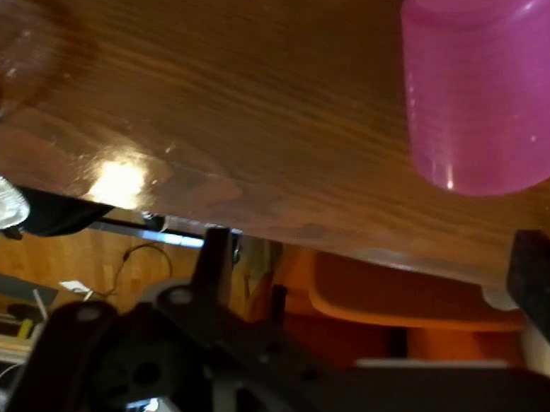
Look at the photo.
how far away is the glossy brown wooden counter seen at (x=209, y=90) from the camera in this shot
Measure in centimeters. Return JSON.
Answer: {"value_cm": 30.6}
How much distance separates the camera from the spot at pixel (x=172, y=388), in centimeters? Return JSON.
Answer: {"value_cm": 11.6}
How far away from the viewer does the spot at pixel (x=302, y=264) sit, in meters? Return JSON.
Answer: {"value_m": 1.544}
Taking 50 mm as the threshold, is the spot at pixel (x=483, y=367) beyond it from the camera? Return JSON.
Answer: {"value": true}
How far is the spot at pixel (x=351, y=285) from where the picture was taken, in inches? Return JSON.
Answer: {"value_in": 54.9}
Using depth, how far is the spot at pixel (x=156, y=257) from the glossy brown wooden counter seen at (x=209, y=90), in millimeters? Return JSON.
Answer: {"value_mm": 2546}
